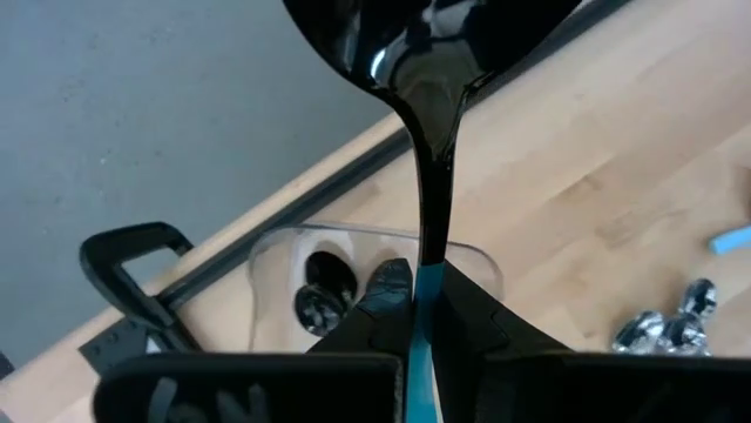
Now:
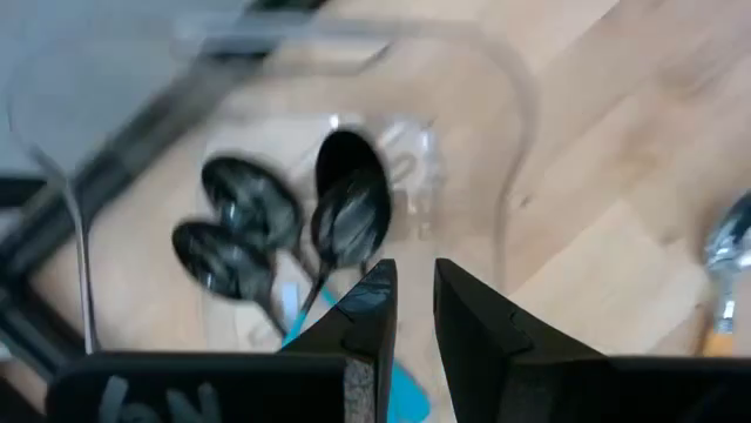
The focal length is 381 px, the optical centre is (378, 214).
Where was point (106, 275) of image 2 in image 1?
[224, 310]
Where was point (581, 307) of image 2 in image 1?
hidden
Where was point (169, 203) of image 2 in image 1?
[273, 271]
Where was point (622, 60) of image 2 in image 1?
[573, 218]
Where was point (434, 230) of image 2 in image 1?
hidden
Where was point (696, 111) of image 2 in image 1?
[616, 255]
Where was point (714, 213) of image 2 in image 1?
[624, 318]
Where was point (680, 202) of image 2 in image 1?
[600, 311]
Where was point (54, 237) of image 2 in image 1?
[202, 286]
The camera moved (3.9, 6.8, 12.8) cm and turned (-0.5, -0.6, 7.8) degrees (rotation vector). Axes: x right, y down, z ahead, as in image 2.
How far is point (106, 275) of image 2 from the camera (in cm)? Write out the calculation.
Same point in image 1: (224, 310)
Lens distortion: small
Corrected for the turn = (224, 310) rotated by (0.5, 0.6, -7.8) degrees = (243, 326)
Parallax in x = 243 - 106 = 137 px
Pixels from centre = 243 - 378 = -135 px
Depth = (focal length × move right - pixels from centre × move ahead) / parallax = (381 × 3.9 - (-135) × 12.8) / 137 = (1485.9 - (-1728)) / 137 = 3213.9 / 137 = 23.5 cm
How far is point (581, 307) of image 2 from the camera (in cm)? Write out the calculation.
Same point in image 1: hidden, so can't triangulate
Estimated depth ≈ 24.5 cm
